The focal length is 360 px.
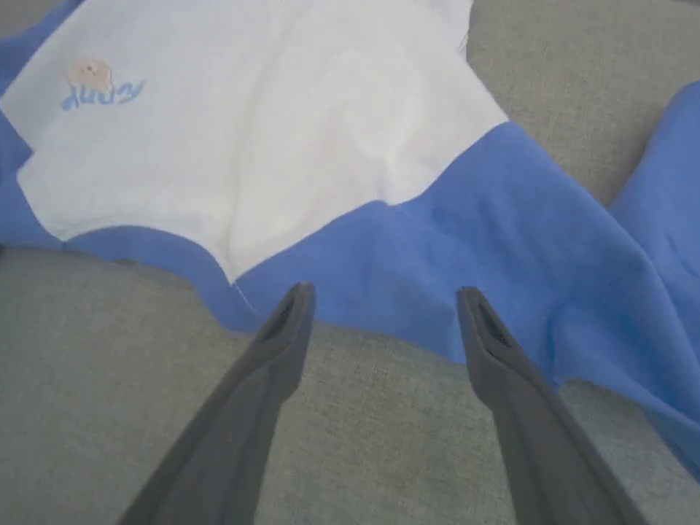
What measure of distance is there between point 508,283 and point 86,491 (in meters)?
0.217

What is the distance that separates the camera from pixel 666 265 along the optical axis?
13.7 cm

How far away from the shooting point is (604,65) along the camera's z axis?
8.14 inches

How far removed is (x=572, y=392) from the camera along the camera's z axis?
0.482 feet

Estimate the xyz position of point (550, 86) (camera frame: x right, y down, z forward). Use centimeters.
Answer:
(11.9, -10.5, 20.4)

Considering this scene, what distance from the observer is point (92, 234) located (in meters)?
0.186

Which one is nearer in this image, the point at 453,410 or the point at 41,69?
the point at 453,410

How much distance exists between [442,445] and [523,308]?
69 millimetres

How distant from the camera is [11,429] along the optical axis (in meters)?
0.186

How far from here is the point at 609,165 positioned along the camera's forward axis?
0.180m

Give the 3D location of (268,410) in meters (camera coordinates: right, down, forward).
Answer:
(-0.017, 0.032, 0.079)

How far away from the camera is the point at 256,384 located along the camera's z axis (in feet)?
0.257

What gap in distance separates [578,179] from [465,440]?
0.141 metres

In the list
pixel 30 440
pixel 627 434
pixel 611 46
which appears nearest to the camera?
pixel 627 434

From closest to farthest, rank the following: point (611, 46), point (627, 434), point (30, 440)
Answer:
point (627, 434)
point (30, 440)
point (611, 46)

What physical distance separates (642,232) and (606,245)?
0.024 meters

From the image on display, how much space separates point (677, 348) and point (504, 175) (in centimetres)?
9.3

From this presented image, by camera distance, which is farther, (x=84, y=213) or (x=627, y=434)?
(x=84, y=213)

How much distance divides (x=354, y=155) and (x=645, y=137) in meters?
0.160

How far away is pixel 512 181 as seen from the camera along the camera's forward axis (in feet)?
0.516

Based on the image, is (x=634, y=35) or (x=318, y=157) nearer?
(x=318, y=157)

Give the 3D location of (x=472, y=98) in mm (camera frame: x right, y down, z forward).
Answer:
(66, -89, 189)

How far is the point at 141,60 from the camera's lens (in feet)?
0.783
